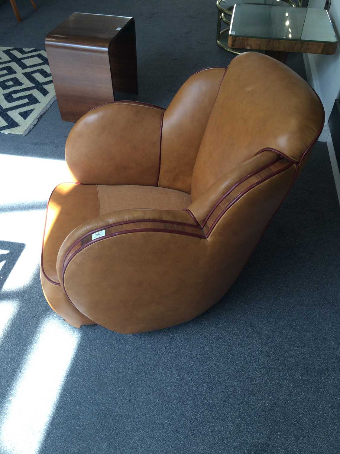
Prompt: I'm trying to figure out if the leather backrest at (256, 117) or the dark wood side table at (281, 30) is closer to the camera. Which?
1) the leather backrest 2) the dark wood side table
Response: 1)

Prompt: what depth is the rolled armrest at (123, 227) at
1) 2.66 m 2) 3.91 m 3) 1.81 m
Response: 3)

Prompt: how far is the leather backrest at (256, 117) from the rolled armrest at (123, 227) in real life
1) 0.54 m 2) 1.71 m 3) 0.80 m 4) 1.17 m
Response: 1)

Prompt: Distance of the seat cushion at (94, 206) from the lens?
1) 10.41 m 2) 4.84 m 3) 2.25 m
Response: 3)

Prompt: What's the as-the-crow-flies distance from the point at (212, 361) to the dark wood side table at (281, 30)?
1) 2.53 m 2) 1.77 m
Response: 2)

Prompt: What is the direct line distance between the point at (241, 368) and the seat cushion at (94, 206)?
1) 1.45 m 2) 0.79 m
Response: 2)

